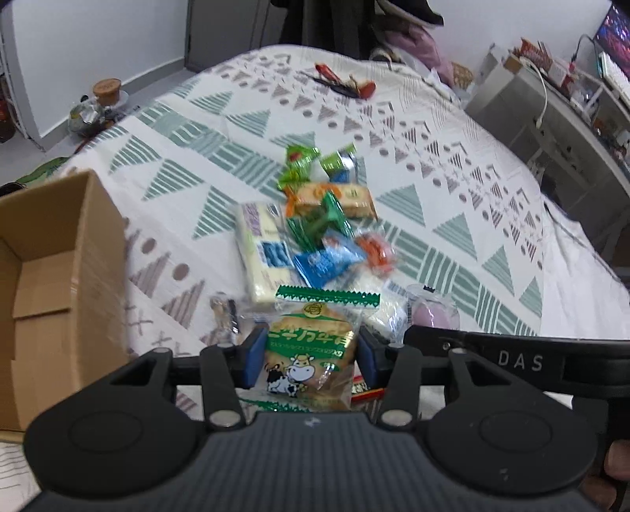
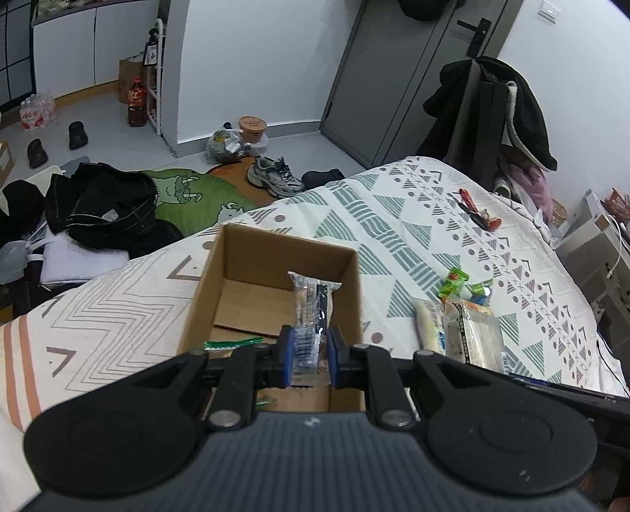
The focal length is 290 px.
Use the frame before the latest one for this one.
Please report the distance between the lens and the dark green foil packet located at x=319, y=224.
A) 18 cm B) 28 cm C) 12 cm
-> B) 28 cm
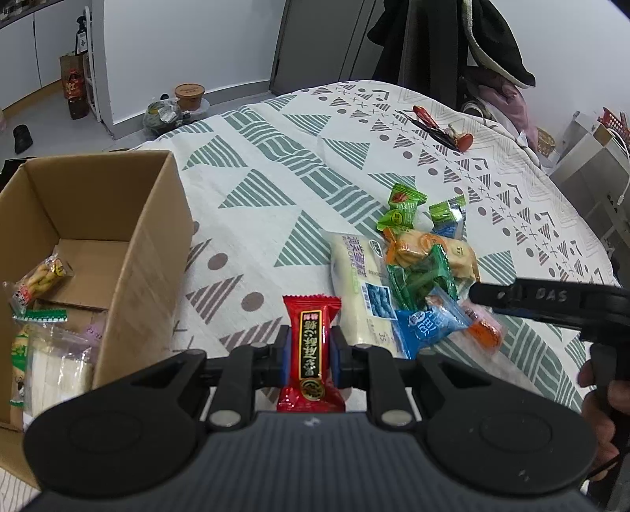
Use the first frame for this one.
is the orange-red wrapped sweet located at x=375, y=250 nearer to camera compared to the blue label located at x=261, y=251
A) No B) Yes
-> A) No
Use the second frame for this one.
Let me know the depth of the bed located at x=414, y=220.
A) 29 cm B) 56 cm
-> B) 56 cm
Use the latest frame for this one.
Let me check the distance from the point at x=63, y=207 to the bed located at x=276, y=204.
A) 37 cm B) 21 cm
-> B) 21 cm
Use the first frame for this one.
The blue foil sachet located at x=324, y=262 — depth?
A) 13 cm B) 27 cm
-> B) 27 cm
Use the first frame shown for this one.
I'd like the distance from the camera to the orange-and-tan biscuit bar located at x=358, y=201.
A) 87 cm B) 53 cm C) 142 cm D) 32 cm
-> D) 32 cm
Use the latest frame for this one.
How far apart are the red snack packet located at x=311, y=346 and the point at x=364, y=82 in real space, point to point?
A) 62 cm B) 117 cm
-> A) 62 cm
